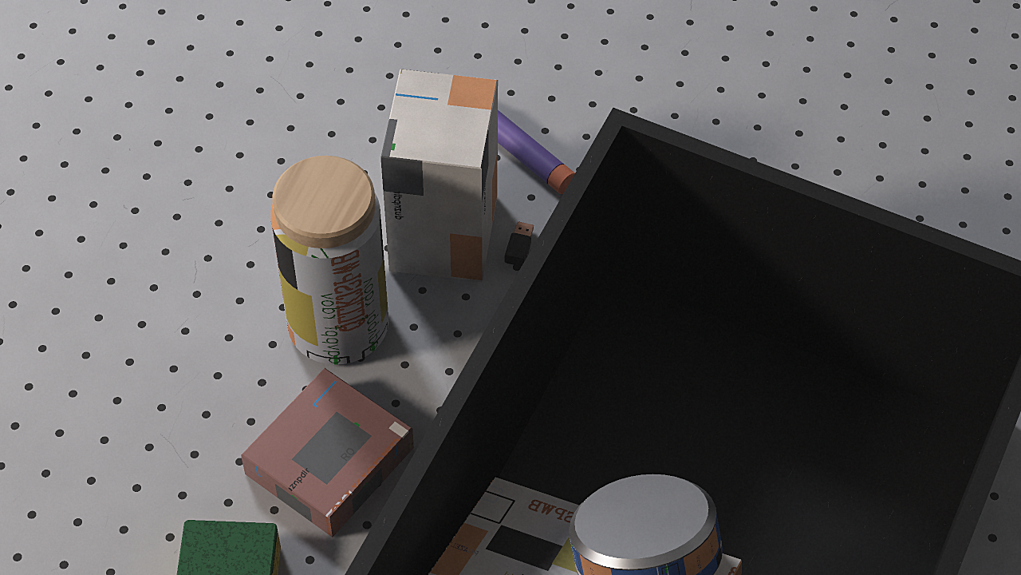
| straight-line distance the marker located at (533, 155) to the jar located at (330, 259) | 0.8 ft |
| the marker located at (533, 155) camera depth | 4.7 ft |
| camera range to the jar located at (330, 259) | 4.1 ft |
